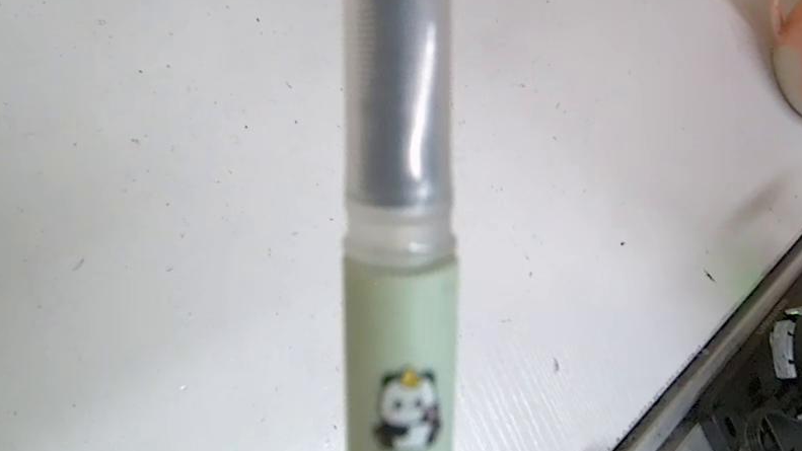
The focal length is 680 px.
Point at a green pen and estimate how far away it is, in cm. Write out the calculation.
Pixel: (398, 408)
Opposite edges: (342, 264), (455, 263)
Apparent size = sqrt((455 - 342)^2 + (264 - 263)^2) = 113 px
Physical size: about 1.1 cm
Distance from the camera = focal length * physical size / apparent size = 680 * 1.1 / 113 = 6.6 cm
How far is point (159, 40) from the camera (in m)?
0.282
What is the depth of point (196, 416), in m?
0.249
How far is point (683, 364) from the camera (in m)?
0.390
